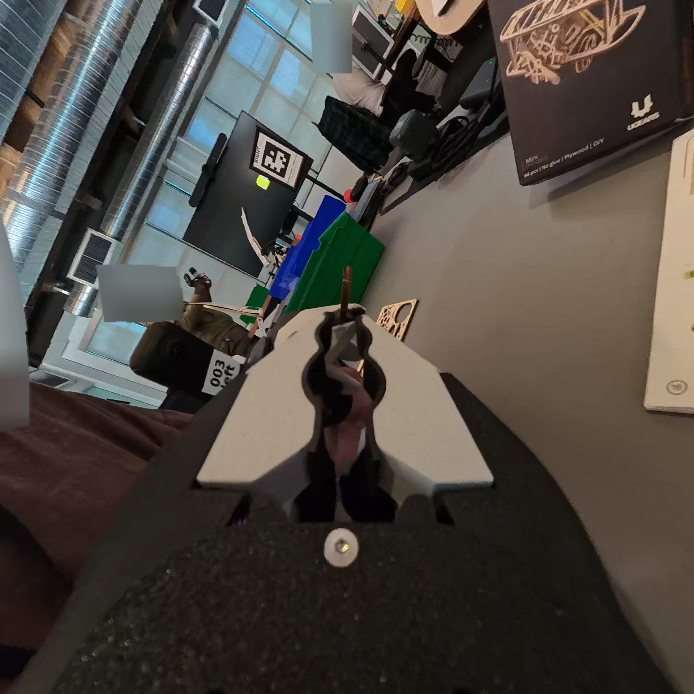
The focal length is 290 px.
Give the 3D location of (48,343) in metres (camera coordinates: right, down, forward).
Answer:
(-4.123, -0.042, 4.023)

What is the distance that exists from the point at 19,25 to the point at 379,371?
11.377 feet

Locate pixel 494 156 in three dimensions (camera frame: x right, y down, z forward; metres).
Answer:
(0.178, -0.230, 0.352)

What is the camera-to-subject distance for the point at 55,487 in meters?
0.233

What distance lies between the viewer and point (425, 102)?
2548 mm

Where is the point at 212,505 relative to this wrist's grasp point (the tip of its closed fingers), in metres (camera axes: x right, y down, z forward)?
(-0.027, 0.048, -0.093)

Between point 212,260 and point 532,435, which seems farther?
point 212,260

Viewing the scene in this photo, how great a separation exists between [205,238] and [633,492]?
13.803 feet

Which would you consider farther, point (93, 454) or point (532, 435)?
point (93, 454)

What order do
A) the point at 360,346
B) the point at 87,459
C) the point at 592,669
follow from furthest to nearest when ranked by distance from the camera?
1. the point at 87,459
2. the point at 360,346
3. the point at 592,669

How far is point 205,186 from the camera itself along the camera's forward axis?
3.417 m

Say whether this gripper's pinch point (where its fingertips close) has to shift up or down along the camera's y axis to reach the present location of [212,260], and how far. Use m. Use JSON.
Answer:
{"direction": "up", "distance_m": 1.461}

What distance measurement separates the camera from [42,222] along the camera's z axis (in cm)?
265.2

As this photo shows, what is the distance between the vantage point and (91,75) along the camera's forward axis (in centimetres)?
248.0

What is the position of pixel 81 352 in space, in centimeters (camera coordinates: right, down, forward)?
(-393.2, 8.8, 431.2)

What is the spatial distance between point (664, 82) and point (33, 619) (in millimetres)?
488

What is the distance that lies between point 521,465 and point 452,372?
0.199 metres

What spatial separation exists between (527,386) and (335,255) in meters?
0.410

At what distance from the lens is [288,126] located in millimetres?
4971

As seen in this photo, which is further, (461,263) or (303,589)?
(461,263)

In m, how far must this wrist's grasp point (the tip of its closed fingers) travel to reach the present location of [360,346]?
0.035

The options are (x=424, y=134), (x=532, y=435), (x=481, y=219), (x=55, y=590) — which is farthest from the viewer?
(x=424, y=134)

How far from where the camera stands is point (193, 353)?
0.236 meters

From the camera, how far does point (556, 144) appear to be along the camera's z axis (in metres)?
0.212

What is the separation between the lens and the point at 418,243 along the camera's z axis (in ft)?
1.445

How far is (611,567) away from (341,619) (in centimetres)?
15.0

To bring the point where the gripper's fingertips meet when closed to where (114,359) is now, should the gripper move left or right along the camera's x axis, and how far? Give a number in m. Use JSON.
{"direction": "left", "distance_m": 3.690}
